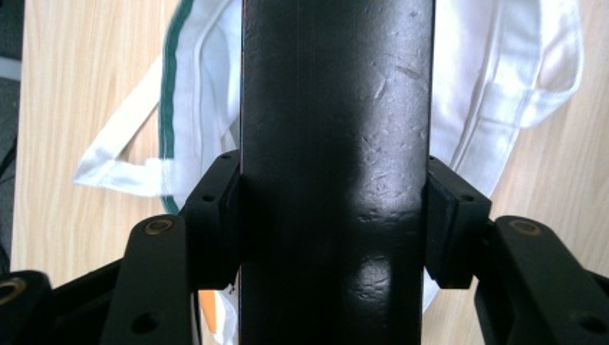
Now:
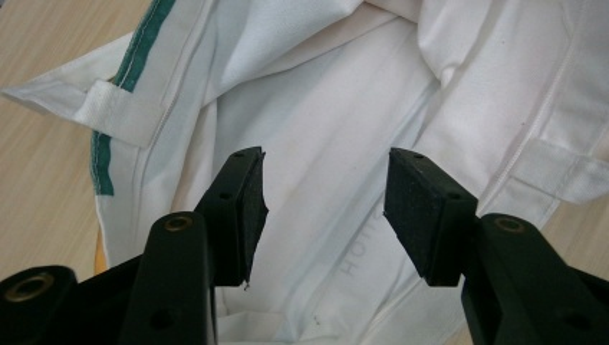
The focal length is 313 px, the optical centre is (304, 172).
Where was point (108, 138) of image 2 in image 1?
[172, 197]
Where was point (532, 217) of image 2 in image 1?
[500, 148]
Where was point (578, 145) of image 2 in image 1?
[523, 81]
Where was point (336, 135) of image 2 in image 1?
hidden
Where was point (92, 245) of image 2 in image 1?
hidden
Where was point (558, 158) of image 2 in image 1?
[511, 95]
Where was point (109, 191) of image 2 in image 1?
hidden
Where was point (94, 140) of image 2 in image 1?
[164, 202]
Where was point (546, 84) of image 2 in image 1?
[490, 31]
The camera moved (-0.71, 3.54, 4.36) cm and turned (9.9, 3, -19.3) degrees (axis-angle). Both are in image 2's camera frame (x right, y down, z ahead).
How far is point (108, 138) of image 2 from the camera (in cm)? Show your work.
In image 1: (172, 197)
Lens distortion: small
Without the rotation = (172, 197) rotated by (-9.9, -3, 19.3) degrees = (140, 203)
Shift in y = 203 - 138 = 65 px
Pixels from centre = 203 - 172 = 31 px
Depth = (focal length × move down - pixels from centre × move ahead) / shift = (313 × 3.54 - 31 × 4.36) / 65 = (1108.02 - 135.16) / 65 = 972.86 / 65 = 15.0 cm
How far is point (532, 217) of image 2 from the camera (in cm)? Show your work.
In image 1: (500, 148)
Lens distortion: small
Without the rotation = (500, 148) rotated by (-9.9, -3, 19.3) degrees = (470, 264)
Shift in x = 470 - 532 = -62 px
Pixels from centre = 470 - 304 = 166 px
Depth = (focal length × move right - pixels from centre × move ahead) / shift = (313 × (-0.71) - 166 × 4.36) / (-62) = (-222.23 - 723.76) / (-62) = -945.99 / (-62) = 15.3 cm
